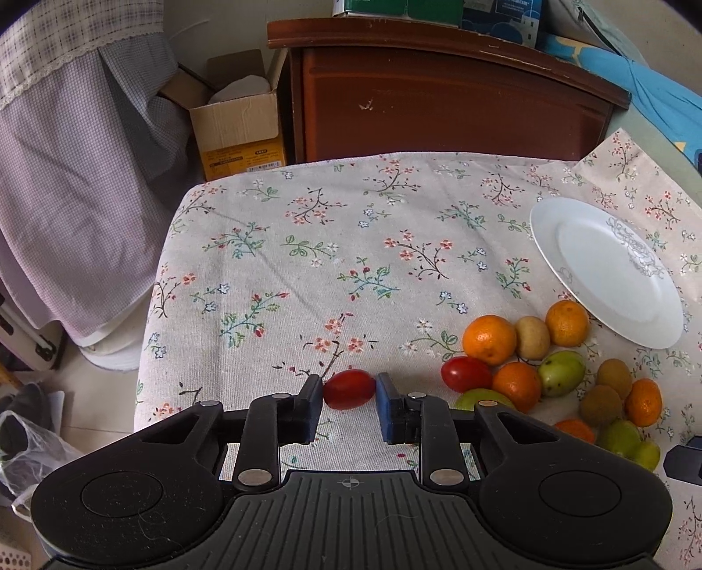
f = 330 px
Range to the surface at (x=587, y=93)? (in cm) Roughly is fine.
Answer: Roughly 29 centimetres.
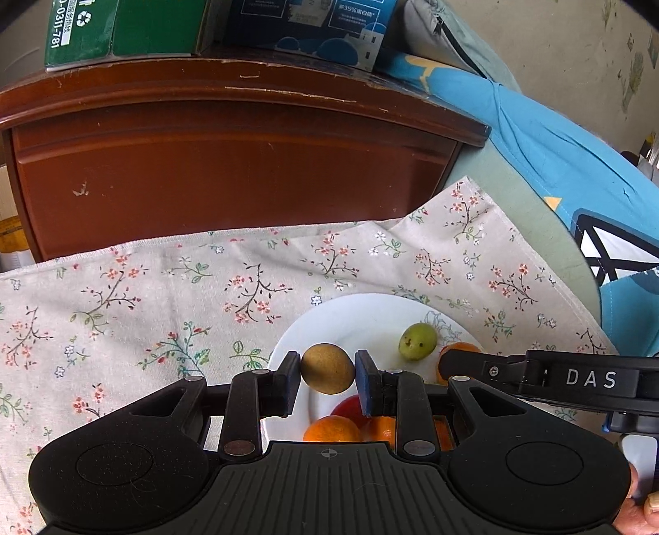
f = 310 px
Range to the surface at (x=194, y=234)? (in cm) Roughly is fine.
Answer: Roughly 26 centimetres.
